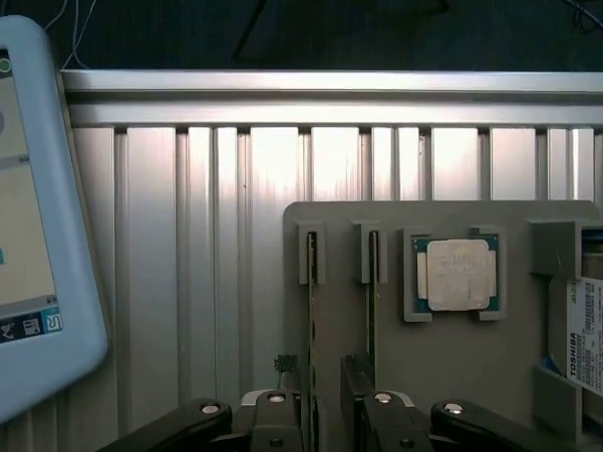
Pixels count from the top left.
Prompt: Seen from the camera, which is farther off, the point at (30, 278) or the point at (247, 120)?
Response: point at (247, 120)

Prompt: Camera distance of the point at (419, 302)? (Unit: cm) A rough figure will do. Digits only.
Response: 24

Prompt: What is the depth value of the point at (575, 41)? (Unit: cm) A rough figure will do. Digits only.
Response: 114

